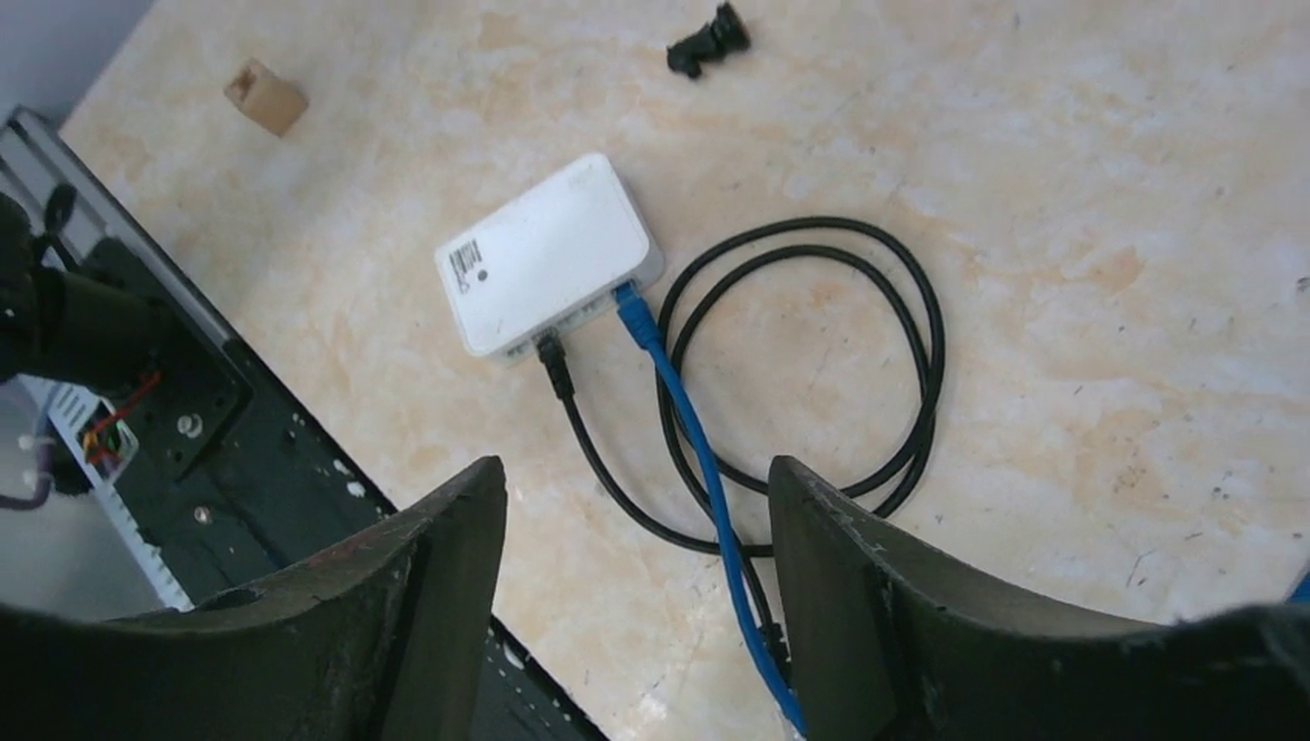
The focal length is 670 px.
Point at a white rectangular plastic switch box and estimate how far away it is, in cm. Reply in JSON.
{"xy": [533, 266], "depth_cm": 32.2}
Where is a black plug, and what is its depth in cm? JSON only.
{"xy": [720, 37], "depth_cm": 32.6}
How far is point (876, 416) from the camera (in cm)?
27.6
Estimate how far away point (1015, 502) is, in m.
0.252
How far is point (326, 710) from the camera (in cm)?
6.5
